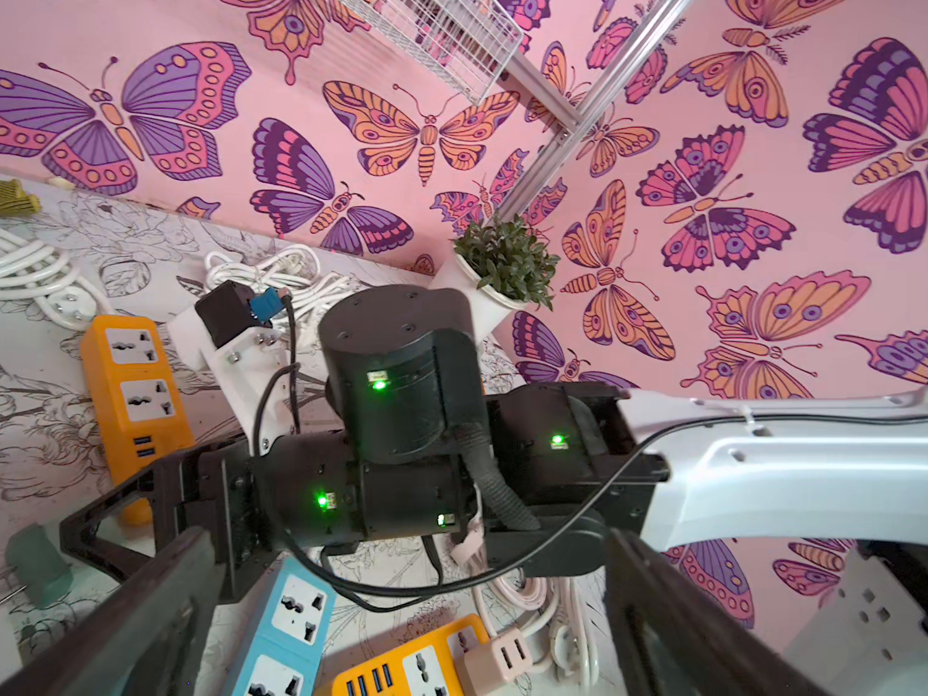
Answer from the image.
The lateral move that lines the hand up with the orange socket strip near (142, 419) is 0.204 m left.
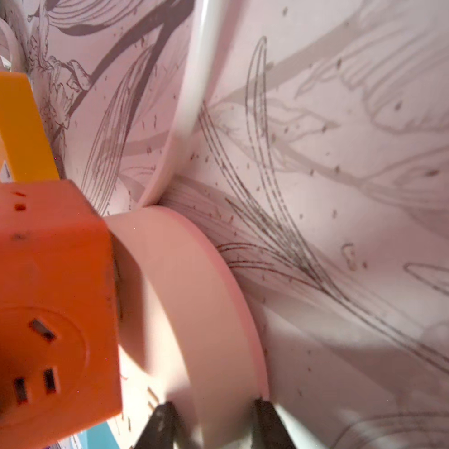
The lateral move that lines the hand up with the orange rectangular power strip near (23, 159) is 0.143 m left.
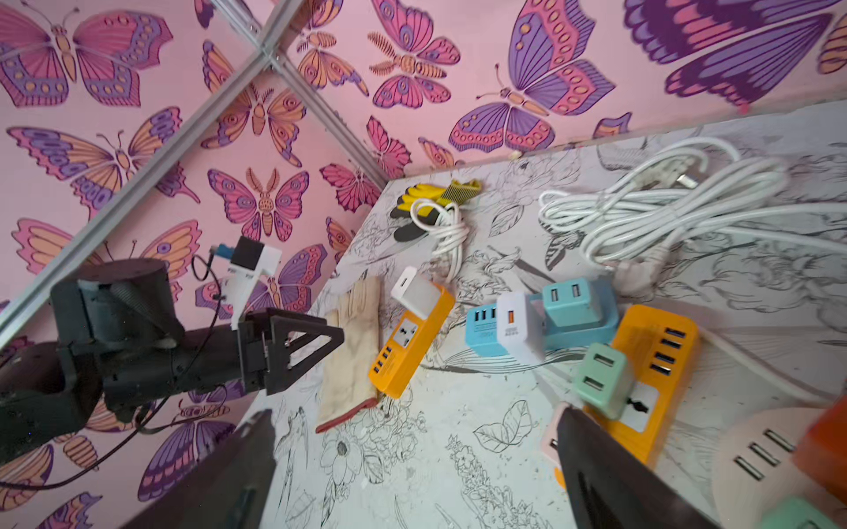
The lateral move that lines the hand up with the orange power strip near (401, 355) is 0.023 m left.
